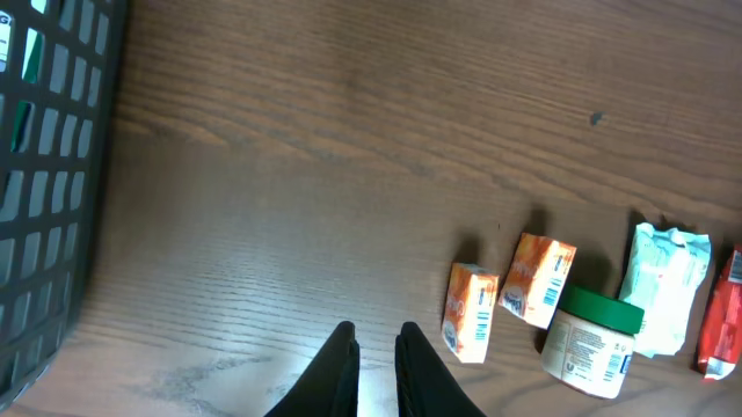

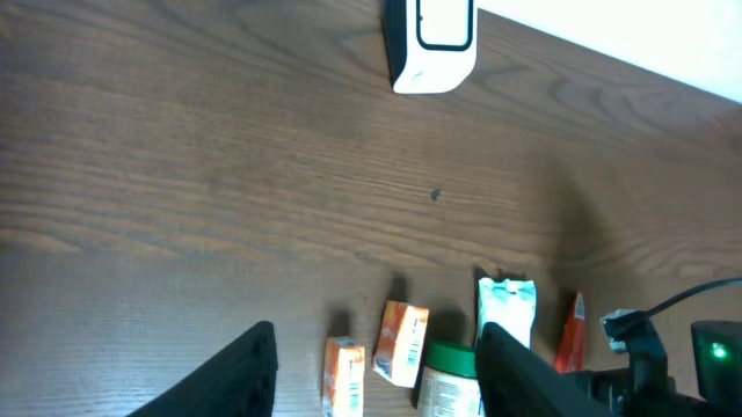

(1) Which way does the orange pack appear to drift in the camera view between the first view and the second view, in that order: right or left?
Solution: Left
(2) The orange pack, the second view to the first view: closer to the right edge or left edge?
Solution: Right edge
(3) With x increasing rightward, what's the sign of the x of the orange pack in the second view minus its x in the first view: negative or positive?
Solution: Negative
